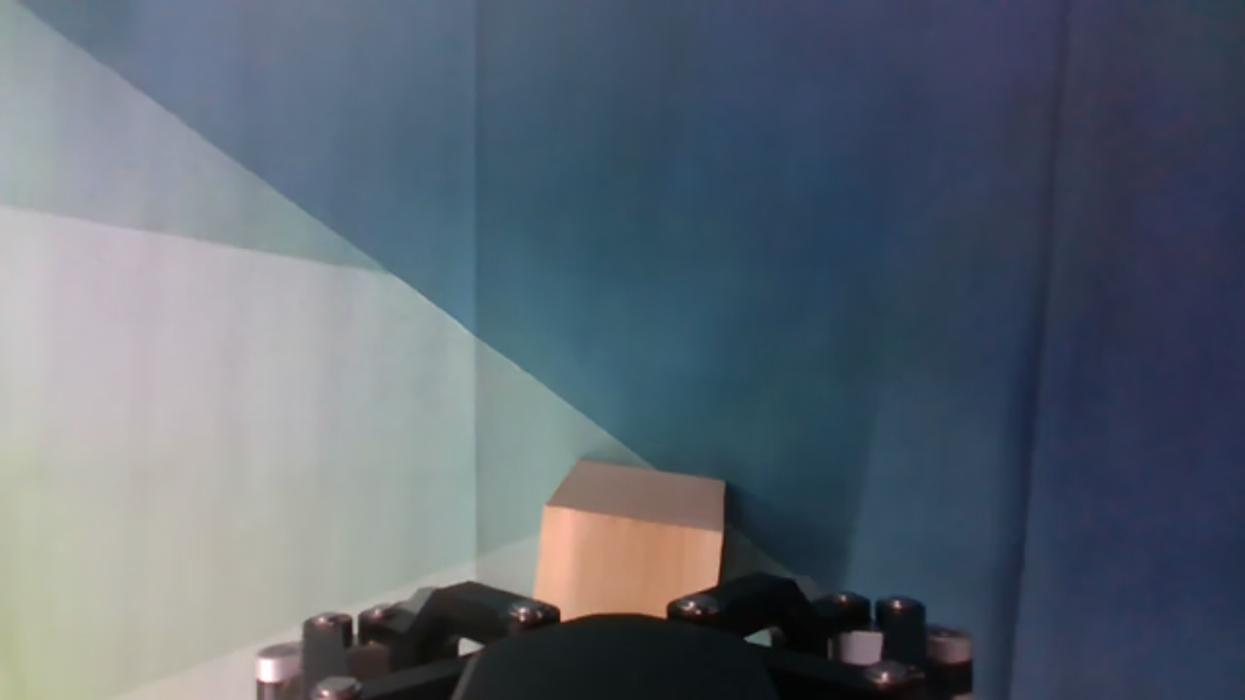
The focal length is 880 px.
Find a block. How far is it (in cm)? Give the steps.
Position in the image: (633, 525)
Endpoints: (542, 536), (720, 557)
Size in pixels = √((720 - 542)² + (557 - 536)²) = 179 px
Actual size ≈ 5.6 cm
Depth = focal length × actual size / size in pixels = 880 × 5.6 / 179 = 27.5 cm
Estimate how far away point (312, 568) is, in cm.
34.4
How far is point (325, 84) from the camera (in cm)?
32.0
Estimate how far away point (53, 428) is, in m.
0.348
